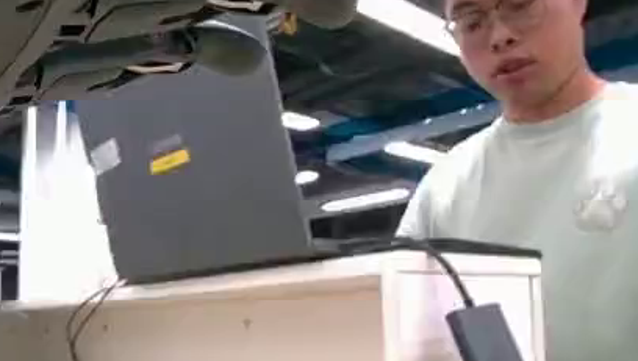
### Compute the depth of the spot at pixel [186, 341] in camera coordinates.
104.0 centimeters

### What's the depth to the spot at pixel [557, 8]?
82.2 centimeters

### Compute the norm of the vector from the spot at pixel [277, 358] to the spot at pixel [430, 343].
40.8 centimeters

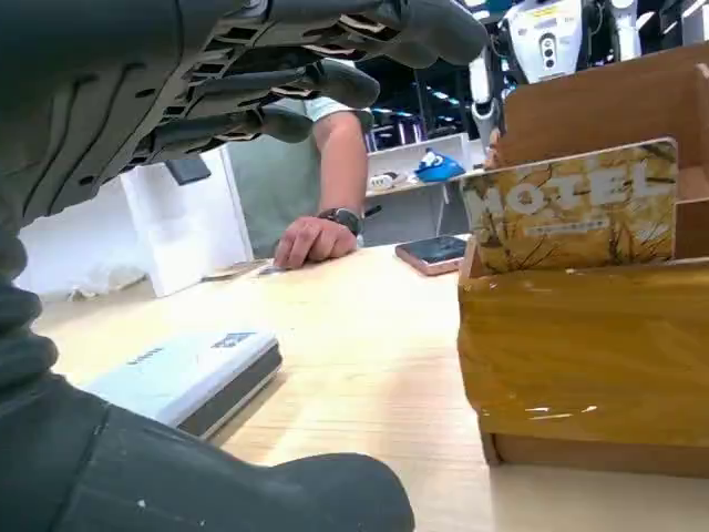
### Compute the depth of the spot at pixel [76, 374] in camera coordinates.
38.4 centimeters

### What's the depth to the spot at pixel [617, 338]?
14.0 centimeters

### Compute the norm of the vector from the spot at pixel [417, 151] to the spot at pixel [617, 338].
313.5 centimeters

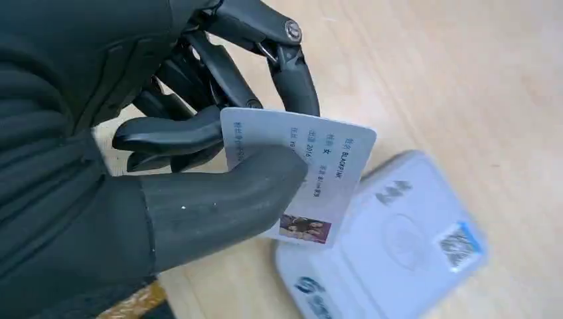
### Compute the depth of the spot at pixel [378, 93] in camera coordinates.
22.0 centimeters

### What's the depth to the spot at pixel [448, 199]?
18.4 centimeters

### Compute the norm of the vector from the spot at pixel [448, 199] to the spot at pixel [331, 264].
8.8 centimeters

